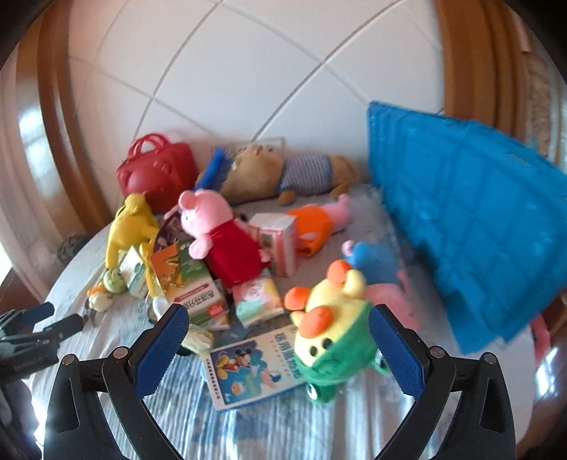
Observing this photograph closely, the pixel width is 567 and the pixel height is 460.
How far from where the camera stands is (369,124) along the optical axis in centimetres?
47.4

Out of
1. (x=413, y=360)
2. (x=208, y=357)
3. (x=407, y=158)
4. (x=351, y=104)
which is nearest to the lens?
(x=413, y=360)

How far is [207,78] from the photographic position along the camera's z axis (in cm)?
53.6

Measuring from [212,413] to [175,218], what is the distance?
37.3cm

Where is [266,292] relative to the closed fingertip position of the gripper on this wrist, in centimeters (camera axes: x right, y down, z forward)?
(-2.1, 4.2, 20.5)

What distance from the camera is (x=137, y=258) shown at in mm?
440

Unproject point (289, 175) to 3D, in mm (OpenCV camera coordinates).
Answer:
(29, -192, 614)

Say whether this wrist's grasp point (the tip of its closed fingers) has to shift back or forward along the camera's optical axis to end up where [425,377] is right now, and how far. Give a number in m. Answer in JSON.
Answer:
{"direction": "back", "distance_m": 0.077}

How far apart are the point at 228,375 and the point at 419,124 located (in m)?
0.483

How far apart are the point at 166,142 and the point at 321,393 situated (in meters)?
0.786

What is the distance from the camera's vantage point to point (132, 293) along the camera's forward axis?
39.5 centimetres

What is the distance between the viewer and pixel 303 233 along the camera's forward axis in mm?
419

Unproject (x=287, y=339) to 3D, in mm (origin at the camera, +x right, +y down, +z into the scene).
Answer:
(13, 147, 305)

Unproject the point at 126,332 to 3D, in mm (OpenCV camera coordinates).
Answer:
(-323, 191, 349)

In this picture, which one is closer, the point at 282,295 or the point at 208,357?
the point at 208,357

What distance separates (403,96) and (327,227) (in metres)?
0.581

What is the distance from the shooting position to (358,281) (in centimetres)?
27.6

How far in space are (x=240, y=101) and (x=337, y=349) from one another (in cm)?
71.4

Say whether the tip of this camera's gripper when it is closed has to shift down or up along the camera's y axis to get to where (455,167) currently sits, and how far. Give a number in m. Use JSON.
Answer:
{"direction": "up", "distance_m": 0.132}

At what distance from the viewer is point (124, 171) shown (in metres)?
0.580

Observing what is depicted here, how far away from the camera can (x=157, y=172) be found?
0.587m

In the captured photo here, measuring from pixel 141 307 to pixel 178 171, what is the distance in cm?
42.4

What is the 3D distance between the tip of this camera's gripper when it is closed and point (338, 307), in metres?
0.132

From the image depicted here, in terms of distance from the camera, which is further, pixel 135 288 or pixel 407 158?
pixel 135 288

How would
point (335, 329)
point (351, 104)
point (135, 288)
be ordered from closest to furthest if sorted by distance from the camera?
1. point (335, 329)
2. point (135, 288)
3. point (351, 104)

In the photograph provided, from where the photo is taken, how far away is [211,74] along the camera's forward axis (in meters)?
0.528

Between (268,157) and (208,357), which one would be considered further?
(268,157)
